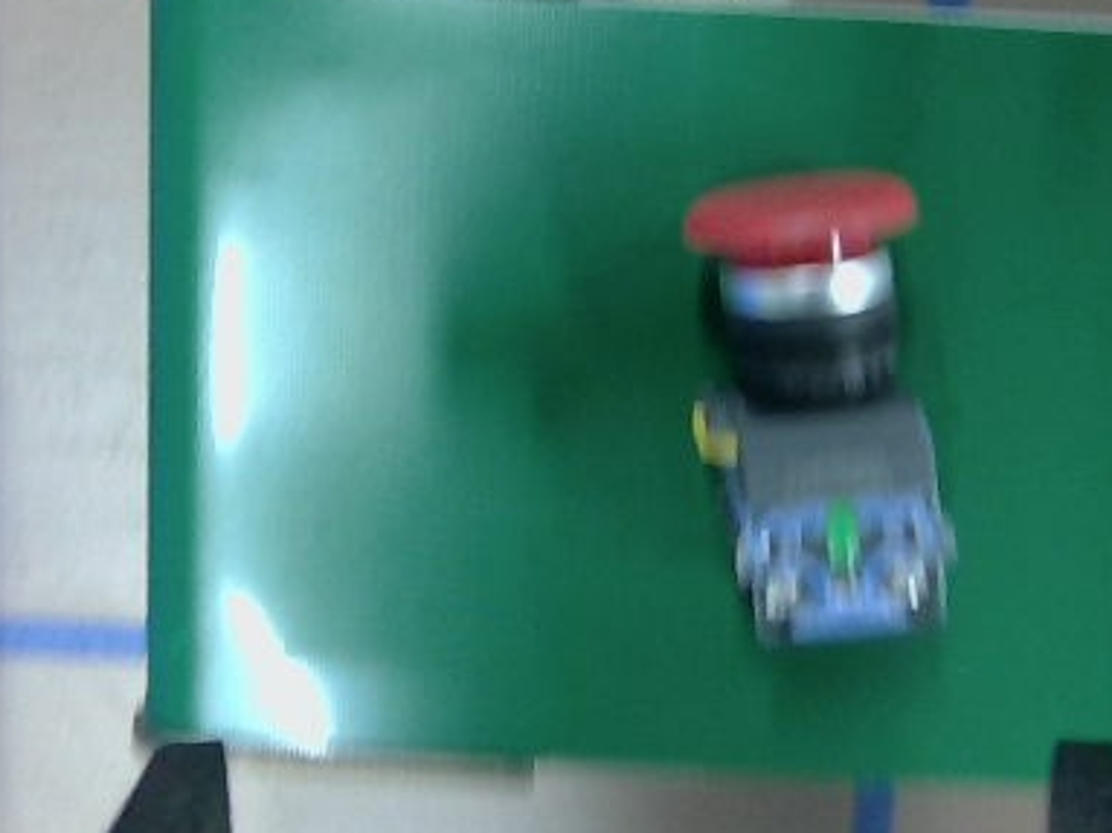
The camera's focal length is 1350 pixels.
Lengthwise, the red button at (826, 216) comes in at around 0.042 m.
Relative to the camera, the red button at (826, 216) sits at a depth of 0.240 m.
